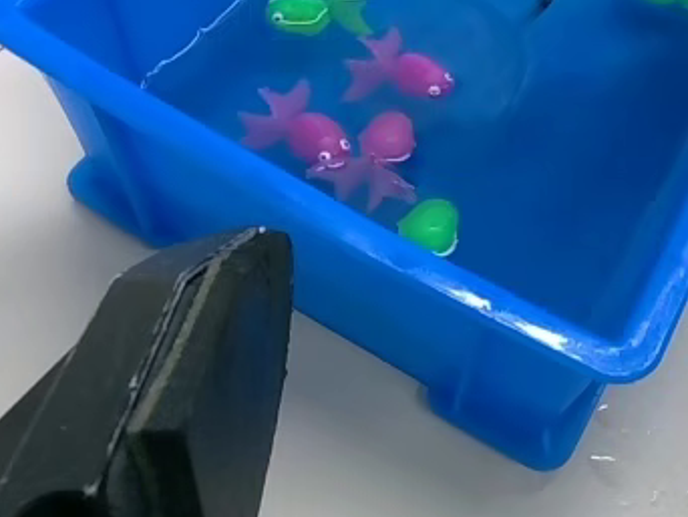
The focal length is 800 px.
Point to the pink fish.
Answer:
(393, 75)

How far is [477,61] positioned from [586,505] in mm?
170

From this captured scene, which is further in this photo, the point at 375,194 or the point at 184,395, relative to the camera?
the point at 375,194

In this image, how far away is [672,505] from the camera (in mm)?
231

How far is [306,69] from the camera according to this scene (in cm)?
29.9

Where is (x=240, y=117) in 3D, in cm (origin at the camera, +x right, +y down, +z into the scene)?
(-3.5, -4.8, 28.6)

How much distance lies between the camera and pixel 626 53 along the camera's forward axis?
1.012 ft

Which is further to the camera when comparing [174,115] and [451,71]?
[451,71]

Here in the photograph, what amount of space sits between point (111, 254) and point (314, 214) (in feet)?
0.375

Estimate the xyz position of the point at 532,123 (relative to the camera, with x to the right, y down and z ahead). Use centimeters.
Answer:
(6.9, -5.0, 28.9)

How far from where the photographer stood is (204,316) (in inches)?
2.80

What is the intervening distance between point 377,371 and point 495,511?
5.7 centimetres

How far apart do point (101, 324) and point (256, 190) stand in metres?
0.123

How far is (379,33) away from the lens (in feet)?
1.020

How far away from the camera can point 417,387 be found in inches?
9.82

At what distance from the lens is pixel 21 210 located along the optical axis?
292mm

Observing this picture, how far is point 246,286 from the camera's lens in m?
0.079

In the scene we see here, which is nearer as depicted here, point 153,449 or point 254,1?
point 153,449
